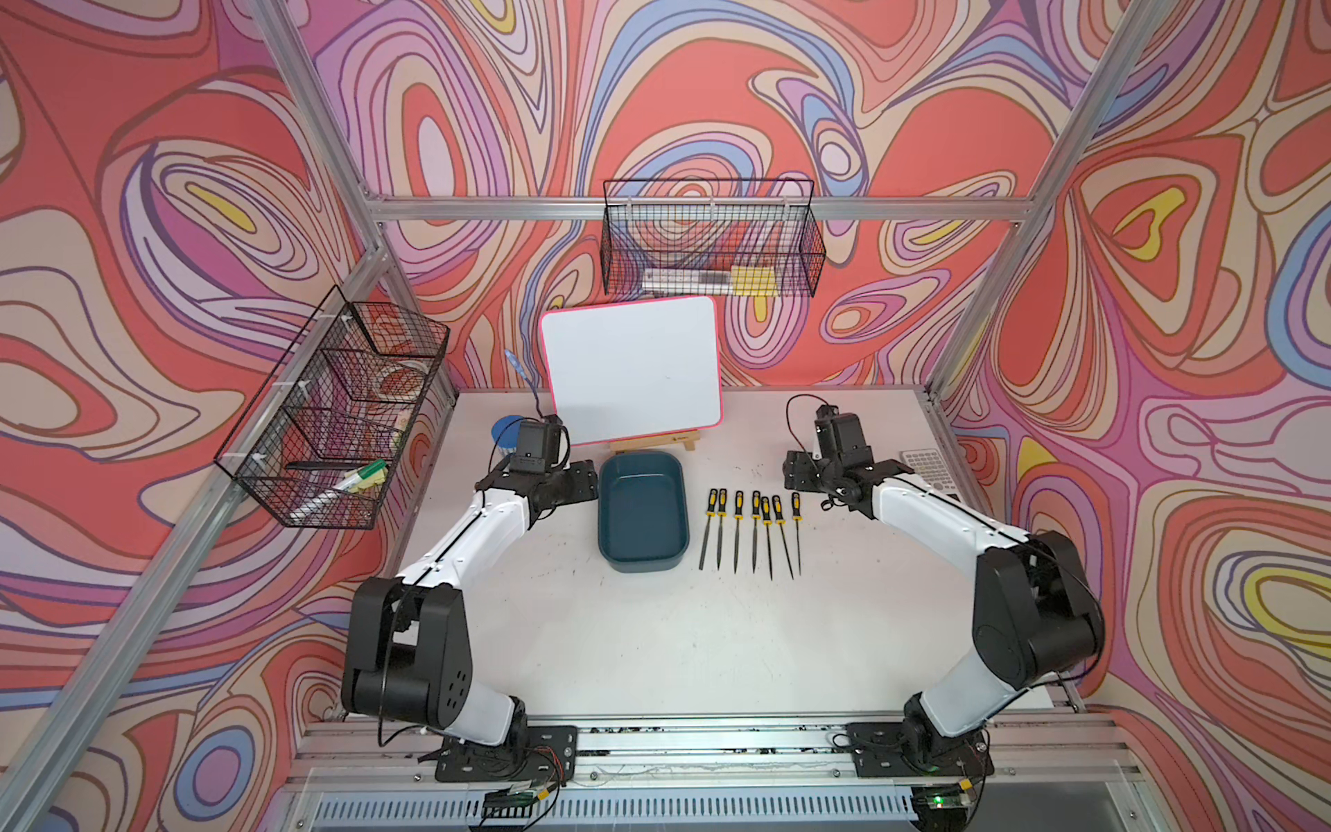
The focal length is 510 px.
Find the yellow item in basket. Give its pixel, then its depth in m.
(742, 276), 0.923 m
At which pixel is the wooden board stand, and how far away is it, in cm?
(689, 439), 108.5 cm
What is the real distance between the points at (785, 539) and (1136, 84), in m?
0.869
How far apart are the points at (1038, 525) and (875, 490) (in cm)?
51.4
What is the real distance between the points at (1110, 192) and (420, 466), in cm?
135.4
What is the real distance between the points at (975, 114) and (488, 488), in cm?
94.1
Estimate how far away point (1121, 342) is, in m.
0.744
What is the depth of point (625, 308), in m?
0.986
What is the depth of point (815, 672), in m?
0.834
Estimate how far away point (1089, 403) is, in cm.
80.4
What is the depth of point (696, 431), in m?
1.090
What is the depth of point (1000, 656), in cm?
48.1
